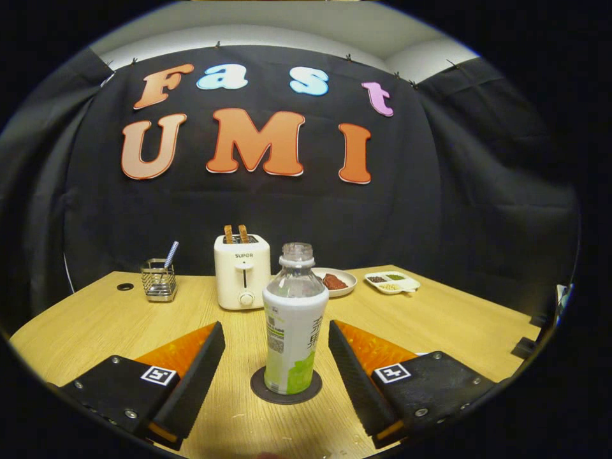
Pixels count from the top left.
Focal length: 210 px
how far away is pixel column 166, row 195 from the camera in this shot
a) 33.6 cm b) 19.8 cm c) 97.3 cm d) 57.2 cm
d) 57.2 cm
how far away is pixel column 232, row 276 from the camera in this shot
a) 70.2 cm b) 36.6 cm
b) 36.6 cm
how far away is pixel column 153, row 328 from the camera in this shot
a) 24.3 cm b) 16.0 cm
a) 24.3 cm
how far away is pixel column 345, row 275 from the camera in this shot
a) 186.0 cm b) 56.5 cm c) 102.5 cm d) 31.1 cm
b) 56.5 cm
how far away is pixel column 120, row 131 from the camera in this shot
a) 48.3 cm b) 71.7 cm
a) 48.3 cm
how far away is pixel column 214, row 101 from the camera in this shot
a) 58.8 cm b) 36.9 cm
a) 58.8 cm
